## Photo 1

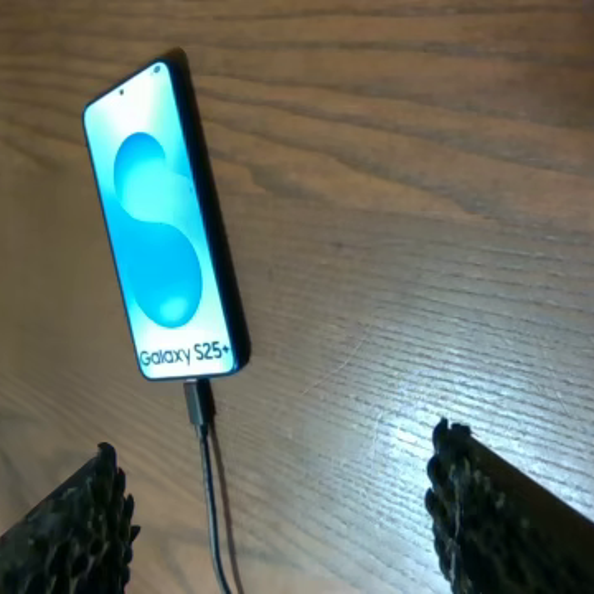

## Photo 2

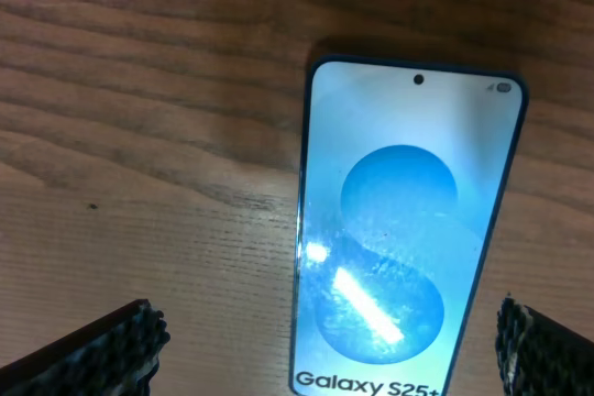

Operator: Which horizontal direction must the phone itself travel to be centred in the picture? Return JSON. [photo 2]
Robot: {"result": "left"}
